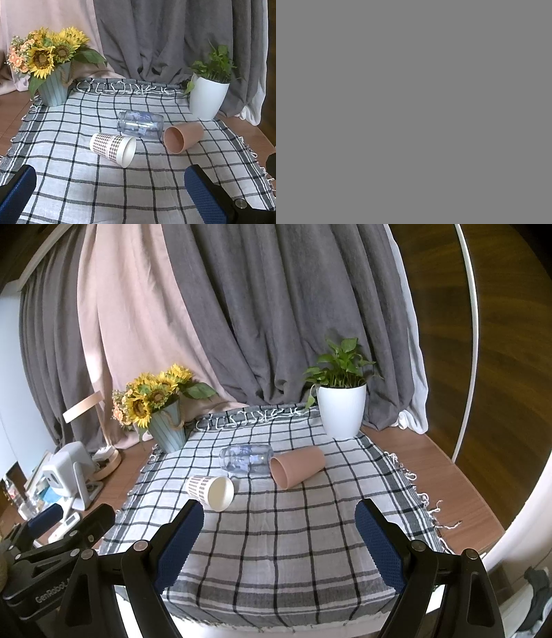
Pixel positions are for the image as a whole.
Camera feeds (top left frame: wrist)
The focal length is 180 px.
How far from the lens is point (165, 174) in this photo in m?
0.396

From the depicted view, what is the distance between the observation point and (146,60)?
0.698m

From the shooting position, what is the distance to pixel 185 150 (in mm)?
479

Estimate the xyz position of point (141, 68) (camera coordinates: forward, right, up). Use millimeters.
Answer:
(718, 17, 177)

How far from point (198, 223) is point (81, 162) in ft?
0.969

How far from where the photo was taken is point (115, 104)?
0.651m

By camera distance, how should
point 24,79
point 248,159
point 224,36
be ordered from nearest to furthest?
point 248,159
point 224,36
point 24,79

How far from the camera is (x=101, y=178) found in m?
0.364

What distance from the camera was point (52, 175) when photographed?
0.344 m

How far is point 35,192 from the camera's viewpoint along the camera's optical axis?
11.64 inches

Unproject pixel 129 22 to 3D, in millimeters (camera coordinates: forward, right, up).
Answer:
(583, -22, 320)

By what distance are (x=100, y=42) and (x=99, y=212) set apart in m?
0.633

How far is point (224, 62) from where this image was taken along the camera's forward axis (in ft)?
1.676

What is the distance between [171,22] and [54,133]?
533 millimetres

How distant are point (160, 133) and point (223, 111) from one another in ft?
1.206

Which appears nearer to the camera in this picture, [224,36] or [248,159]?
[248,159]

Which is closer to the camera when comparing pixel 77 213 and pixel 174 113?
pixel 77 213
